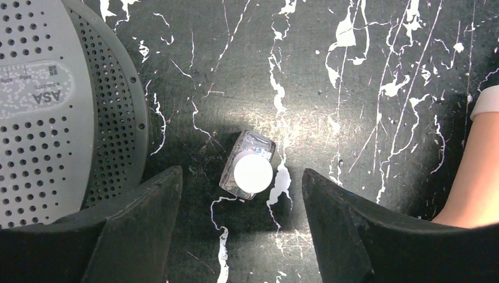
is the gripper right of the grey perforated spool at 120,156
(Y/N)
Y
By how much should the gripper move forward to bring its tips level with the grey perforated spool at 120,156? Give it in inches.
roughly 0.6 inches
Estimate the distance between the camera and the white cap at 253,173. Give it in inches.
roughly 4.0 inches
